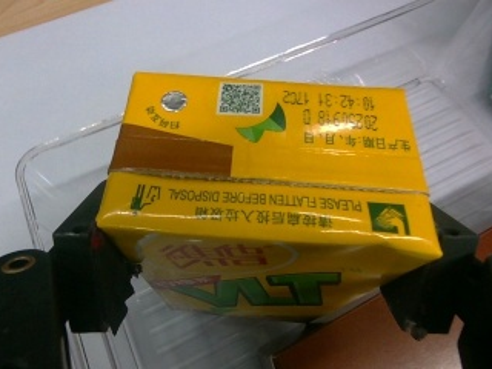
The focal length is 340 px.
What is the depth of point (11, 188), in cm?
21.4
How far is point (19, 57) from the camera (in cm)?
26.3
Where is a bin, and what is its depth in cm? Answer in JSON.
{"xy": [431, 100], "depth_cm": 23.1}
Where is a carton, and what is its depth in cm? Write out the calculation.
Position in the image: (268, 185)
Opposite edges: (105, 187), (430, 209)
Apparent size = √((430 − 105)² + (209 − 187)²) = 326 px
Actual size ≈ 6.5 cm
Distance = focal length × actual size / apparent size = 340 × 6.5 / 326 = 6.8 cm
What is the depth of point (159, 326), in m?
0.175
